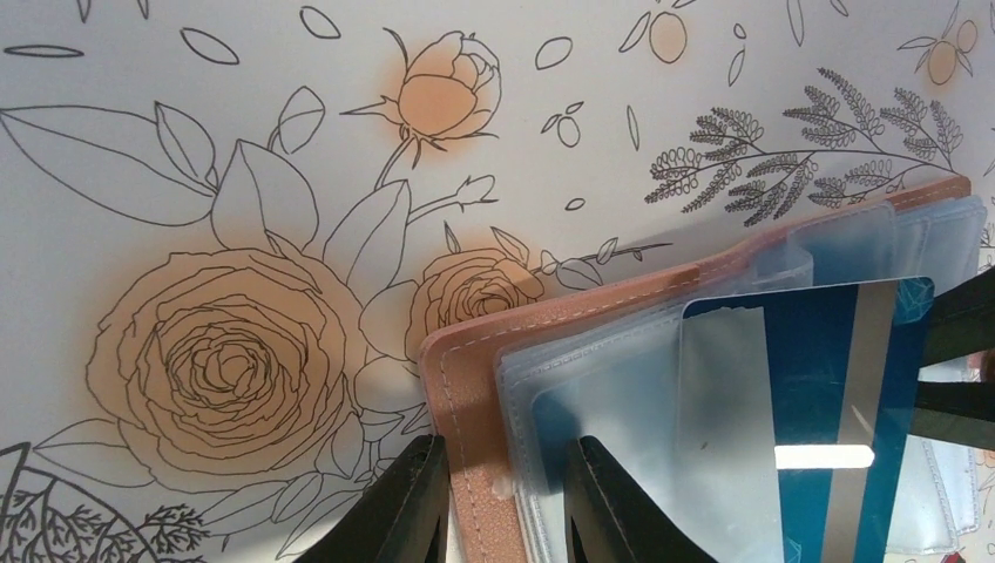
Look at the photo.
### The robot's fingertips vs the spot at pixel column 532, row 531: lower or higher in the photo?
The robot's fingertips are higher in the photo.

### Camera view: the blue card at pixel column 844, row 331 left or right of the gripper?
Right!

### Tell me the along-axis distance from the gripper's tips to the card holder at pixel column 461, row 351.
0.2 in or so.

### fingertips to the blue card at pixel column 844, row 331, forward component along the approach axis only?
0.7 in more.

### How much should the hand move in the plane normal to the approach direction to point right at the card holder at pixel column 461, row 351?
You'd move 0.3 in to the left and 0.8 in up.

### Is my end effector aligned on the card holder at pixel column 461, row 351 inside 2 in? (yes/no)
yes

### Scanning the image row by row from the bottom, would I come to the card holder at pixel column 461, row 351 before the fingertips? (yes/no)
No.

